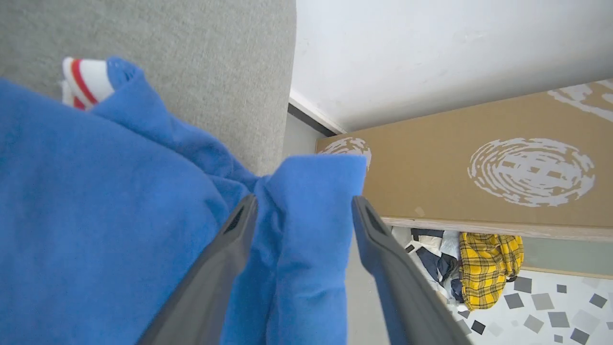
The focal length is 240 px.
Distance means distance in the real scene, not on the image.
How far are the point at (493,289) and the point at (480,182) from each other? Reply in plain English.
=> Estimated: 74.5 cm.
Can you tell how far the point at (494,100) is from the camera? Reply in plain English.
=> About 54.0 cm from the camera.
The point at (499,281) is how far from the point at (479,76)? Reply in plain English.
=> ~88.6 cm
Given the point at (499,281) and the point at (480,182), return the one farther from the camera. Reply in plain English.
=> Looks like the point at (499,281).
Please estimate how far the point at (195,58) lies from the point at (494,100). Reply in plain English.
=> About 65.3 cm.
